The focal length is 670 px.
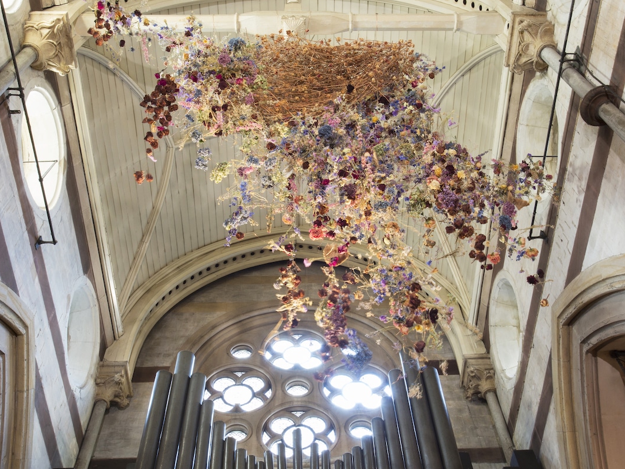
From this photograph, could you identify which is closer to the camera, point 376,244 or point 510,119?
point 376,244

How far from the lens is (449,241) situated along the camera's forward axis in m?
9.66

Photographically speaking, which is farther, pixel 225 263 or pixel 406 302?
pixel 225 263

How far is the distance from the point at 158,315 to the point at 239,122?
13.3 ft

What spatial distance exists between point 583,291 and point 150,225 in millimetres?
6111

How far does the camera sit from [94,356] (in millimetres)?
8072

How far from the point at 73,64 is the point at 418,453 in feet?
16.9

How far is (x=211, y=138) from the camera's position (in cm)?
984

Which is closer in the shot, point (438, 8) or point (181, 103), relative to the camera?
point (181, 103)

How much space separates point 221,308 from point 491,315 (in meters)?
3.92

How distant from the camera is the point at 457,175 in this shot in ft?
19.0

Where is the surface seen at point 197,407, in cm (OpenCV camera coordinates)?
(-117, 175, 680)

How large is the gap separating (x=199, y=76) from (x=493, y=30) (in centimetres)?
316

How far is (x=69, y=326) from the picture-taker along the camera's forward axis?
26.5 feet

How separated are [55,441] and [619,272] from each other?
551 centimetres

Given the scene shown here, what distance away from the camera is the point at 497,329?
8.33 metres

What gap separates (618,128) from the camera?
4904 millimetres

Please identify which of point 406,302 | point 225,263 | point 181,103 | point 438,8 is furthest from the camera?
point 225,263

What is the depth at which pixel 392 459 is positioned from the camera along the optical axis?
6428 millimetres

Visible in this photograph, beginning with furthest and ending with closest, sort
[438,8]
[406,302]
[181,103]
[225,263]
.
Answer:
[225,263]
[438,8]
[181,103]
[406,302]

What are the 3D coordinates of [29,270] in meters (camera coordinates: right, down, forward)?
(-2.66, 0.34, 6.27)

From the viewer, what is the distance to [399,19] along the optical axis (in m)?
7.24

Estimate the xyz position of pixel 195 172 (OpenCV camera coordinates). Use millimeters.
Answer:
(-1765, -933, 10091)
